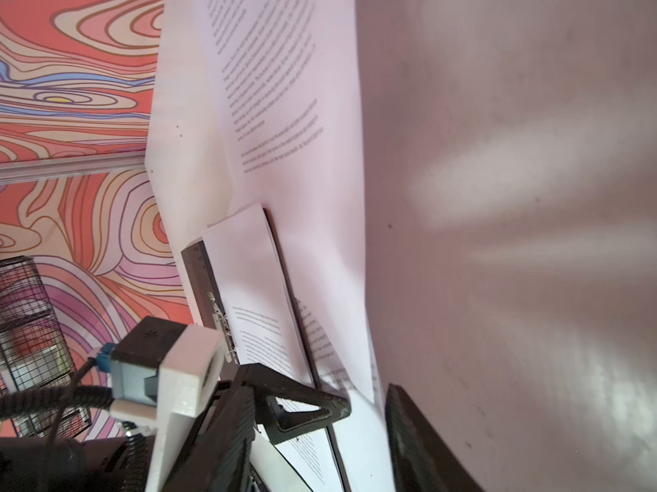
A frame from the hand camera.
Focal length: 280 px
1. How far is point (x=253, y=383) located from point (x=290, y=270)? [inches] Spell it out.
Three inches
2. Distance of point (x=634, y=106) relative to point (x=243, y=81)? [inches] Spell it out.
Eight inches
3. Compute the depth of point (x=223, y=266) in camera coordinates. [inches] Spell it out.
Fourteen inches
4. Estimate the camera's range to point (x=570, y=123). [inches] Spell it out.
Three inches
5. Can you measure point (x=570, y=123) to point (x=223, y=266)? [inches] Spell it out.
Fourteen inches
6. Would you say point (x=243, y=81) sits under 4 inches away from the camera?
Nope
